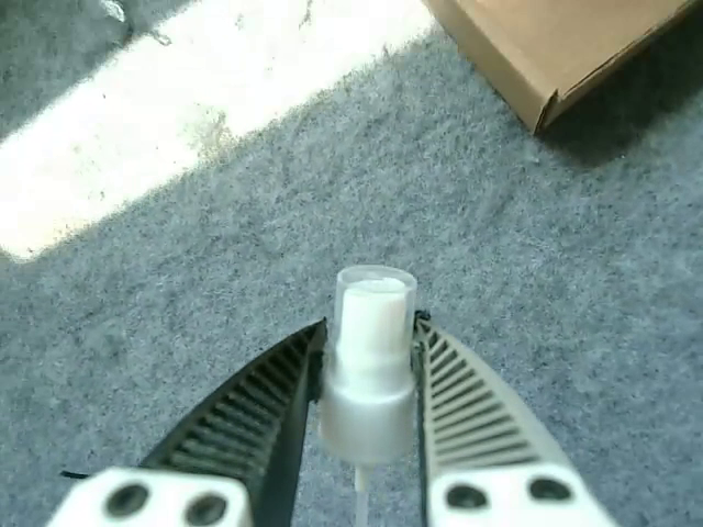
Comparing how far the box at column 571, row 45 and the spot at column 123, row 366 are from the camera, the nearer is the box at column 571, row 45.
From where the picture was taken, the spot at column 343, row 258 is about 8.6 in away.
The camera sees the spot at column 158, row 419 at a depth of 9.7 in.
Between the spot at column 130, row 102 and the spot at column 498, row 57, the lens is nearest to the spot at column 498, row 57.
The scene depth at the spot at column 207, row 178 is 9.3 in.
In the real scene, the box at column 571, row 45 and the spot at column 498, row 57 are separated by 1.8 in, point to point.
